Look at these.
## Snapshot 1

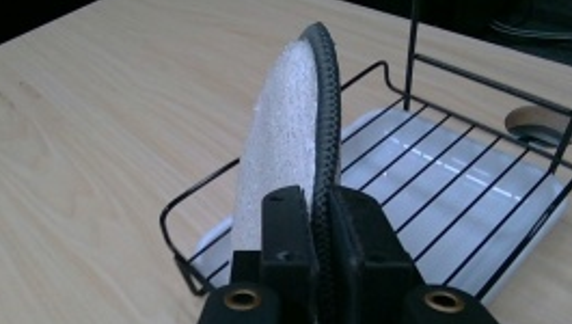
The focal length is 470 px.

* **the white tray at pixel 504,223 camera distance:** 0.252 meters
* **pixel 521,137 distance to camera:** 0.337 meters
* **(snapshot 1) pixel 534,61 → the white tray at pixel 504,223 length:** 0.204 meters
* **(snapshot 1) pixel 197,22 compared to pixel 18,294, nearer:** Pixel 18,294
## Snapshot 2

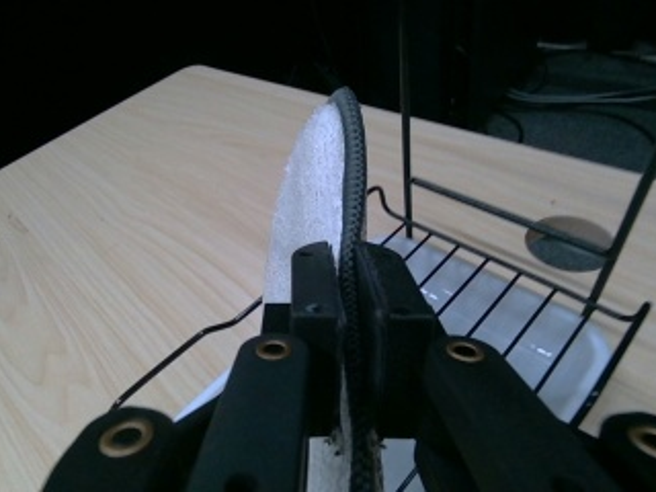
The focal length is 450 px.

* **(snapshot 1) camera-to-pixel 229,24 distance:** 0.513 meters
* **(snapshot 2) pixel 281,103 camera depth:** 0.473 meters
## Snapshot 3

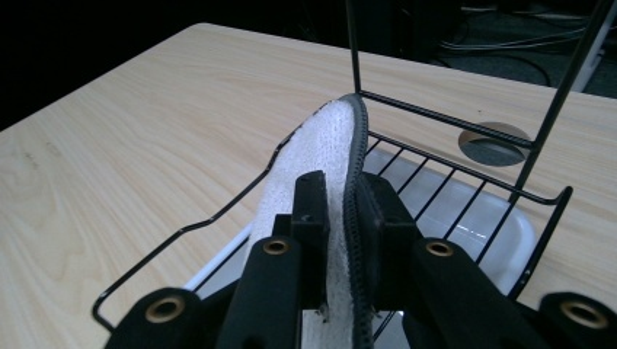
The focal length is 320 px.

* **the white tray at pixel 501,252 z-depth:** 0.159 meters
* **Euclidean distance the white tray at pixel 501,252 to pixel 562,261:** 0.041 meters
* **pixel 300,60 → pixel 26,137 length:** 0.370 meters
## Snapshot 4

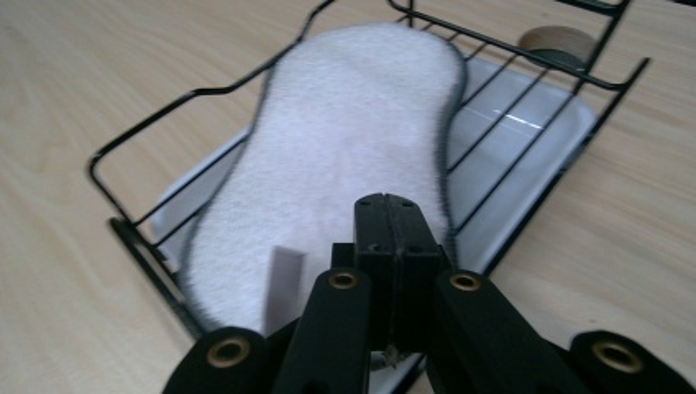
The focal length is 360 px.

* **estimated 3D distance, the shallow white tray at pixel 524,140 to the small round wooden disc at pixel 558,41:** 0.108 meters
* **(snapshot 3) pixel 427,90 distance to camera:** 0.287 meters
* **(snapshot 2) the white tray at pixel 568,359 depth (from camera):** 0.206 meters
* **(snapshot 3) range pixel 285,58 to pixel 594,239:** 0.339 meters
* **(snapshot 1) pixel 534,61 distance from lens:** 0.396 meters
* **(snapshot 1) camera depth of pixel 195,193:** 0.328 meters
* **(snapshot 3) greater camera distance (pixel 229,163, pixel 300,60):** Pixel 300,60
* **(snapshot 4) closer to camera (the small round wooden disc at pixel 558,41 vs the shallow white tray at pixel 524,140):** The shallow white tray
